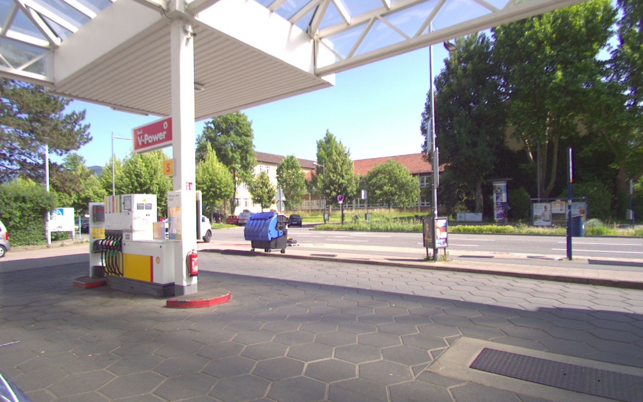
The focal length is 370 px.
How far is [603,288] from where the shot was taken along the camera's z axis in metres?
7.35

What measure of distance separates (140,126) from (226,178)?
32768 millimetres

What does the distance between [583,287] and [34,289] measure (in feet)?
38.1

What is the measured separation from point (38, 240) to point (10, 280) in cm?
1133

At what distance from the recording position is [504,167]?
44.5m

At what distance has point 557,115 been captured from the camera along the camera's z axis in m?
34.9

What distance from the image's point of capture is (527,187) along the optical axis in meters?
43.2

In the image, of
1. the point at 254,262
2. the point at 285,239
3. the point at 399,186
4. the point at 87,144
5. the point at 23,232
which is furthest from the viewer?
the point at 399,186

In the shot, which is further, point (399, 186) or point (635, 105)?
point (399, 186)

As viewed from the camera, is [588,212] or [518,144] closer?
[588,212]

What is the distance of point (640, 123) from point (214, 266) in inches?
1572

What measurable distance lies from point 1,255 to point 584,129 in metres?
49.5

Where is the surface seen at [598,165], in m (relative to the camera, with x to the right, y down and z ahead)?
(28.54, -3.52, 39.67)

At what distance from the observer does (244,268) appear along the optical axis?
1027 centimetres

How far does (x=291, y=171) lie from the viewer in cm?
7493

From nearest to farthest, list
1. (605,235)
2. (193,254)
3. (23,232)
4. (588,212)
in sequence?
(193,254), (23,232), (605,235), (588,212)

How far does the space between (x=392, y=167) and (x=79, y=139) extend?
140 ft

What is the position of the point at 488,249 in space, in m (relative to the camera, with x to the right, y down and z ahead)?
(7.63, 2.15, 17.30)

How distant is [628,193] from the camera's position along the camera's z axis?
34437 millimetres

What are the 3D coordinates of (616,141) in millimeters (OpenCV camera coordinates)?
(25583, -5025, 33549)

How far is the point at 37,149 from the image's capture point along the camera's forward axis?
74.5 ft

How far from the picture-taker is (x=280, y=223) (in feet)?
43.4

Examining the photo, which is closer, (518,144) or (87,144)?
(87,144)
